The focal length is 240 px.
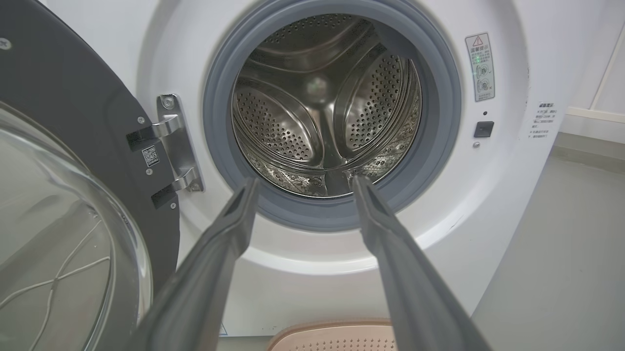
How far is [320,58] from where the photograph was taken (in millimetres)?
629

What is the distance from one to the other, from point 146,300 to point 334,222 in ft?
0.896

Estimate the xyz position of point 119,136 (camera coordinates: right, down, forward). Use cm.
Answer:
(-19.1, -3.3, 23.8)

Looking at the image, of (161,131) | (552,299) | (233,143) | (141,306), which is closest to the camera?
(141,306)

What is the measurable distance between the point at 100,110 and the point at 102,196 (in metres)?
0.103

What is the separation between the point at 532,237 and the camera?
0.766 metres

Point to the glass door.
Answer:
(63,228)

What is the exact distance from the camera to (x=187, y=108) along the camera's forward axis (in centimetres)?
31.2

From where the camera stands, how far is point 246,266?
420 millimetres

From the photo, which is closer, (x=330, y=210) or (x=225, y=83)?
(x=225, y=83)

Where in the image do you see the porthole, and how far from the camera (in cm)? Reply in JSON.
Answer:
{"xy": [322, 112], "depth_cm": 70.1}

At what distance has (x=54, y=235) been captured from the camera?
184mm

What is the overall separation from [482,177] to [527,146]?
0.070 meters

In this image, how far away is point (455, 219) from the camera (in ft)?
1.261

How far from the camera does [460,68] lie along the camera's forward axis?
0.959 feet

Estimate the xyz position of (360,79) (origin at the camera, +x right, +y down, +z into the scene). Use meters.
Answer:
(0.136, -0.249, 0.668)

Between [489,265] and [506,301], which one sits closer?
[489,265]

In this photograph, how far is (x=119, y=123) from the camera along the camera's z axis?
0.776 ft
